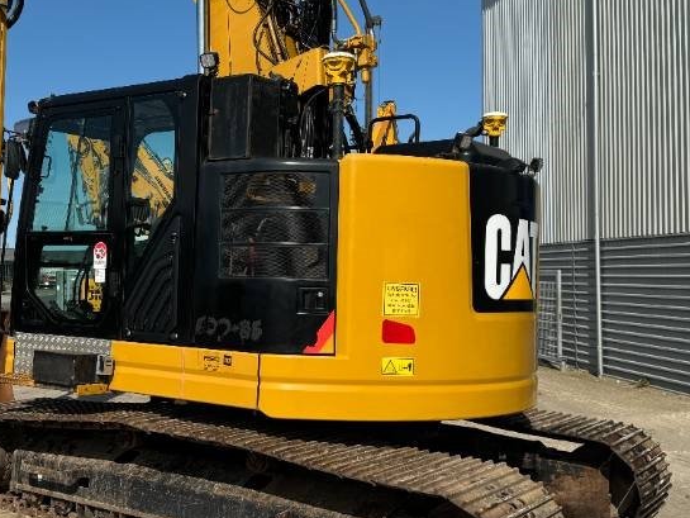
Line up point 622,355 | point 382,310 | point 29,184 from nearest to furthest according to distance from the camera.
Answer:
point 382,310 < point 29,184 < point 622,355

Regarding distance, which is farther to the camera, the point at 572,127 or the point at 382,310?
the point at 572,127

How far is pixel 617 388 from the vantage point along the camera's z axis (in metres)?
15.4

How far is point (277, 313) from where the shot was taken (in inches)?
205

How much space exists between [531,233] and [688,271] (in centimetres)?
906

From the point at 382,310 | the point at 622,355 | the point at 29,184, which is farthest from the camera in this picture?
the point at 622,355

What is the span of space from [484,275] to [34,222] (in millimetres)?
3077

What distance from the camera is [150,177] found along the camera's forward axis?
18.9ft

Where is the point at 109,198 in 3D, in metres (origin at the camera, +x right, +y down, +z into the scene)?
(-1.54, -0.40, 5.89)

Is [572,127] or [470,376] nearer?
[470,376]

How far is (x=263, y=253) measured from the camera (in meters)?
5.29

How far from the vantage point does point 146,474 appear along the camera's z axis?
578 centimetres

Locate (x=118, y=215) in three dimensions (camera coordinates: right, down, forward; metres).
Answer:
(-1.46, -0.28, 5.82)

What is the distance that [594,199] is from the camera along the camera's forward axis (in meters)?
16.9

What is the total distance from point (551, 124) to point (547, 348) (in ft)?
14.4

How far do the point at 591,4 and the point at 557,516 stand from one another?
13902mm

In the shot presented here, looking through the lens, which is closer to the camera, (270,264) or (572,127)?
(270,264)

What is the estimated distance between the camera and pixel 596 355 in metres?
16.7

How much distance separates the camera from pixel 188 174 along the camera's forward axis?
18.3ft

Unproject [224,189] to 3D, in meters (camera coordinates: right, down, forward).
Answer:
(-0.72, -0.42, 5.44)

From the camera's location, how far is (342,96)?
17.5 ft

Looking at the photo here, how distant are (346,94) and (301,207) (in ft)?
2.54

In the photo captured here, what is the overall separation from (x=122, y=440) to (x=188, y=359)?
1010mm
